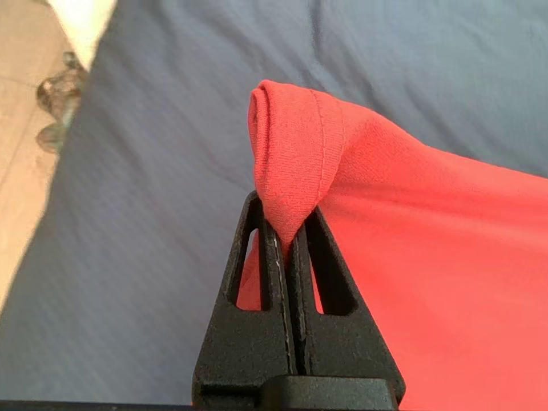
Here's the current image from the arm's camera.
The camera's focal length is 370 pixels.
In the real scene, pixel (179, 150) and pixel (492, 128) are separated by 312mm, point to point.
Pixel (220, 51) sits 311mm from the camera.
Of pixel (179, 150) and pixel (445, 41), the lower depth value goes to pixel (179, 150).
